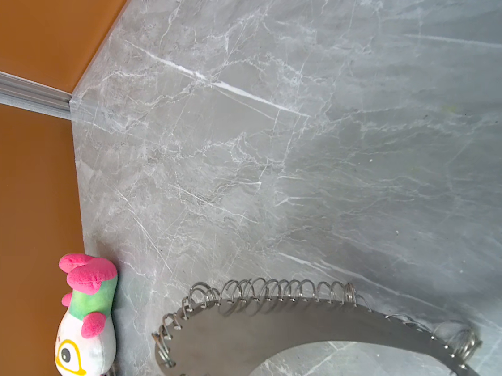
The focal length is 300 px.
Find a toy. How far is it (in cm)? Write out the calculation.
Position in the image: (87, 330)
Edge pixels: (59, 325), (113, 327)
Apparent size = √((113 − 59)² + (327 − 325)²) = 54 px
Physical size ≈ 8.4 cm
Distance from the camera = focal length × physical size / apparent size = 300 × 8.4 / 54 = 46.7 cm
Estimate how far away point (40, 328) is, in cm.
57.8
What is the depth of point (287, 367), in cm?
27.1
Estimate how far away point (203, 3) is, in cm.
35.4
